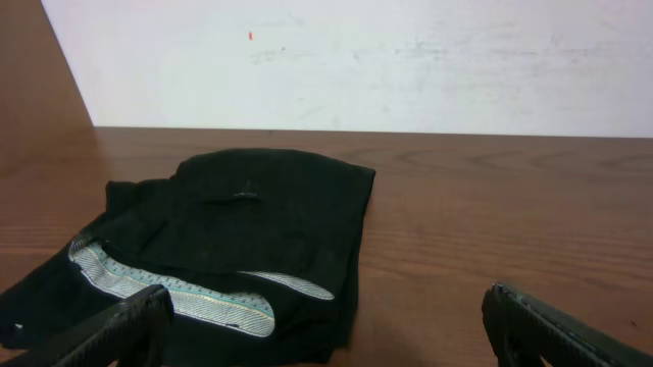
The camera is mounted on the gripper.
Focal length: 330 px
end effector tip to the black garment at (257, 209) distance (centimetres) = 25.0
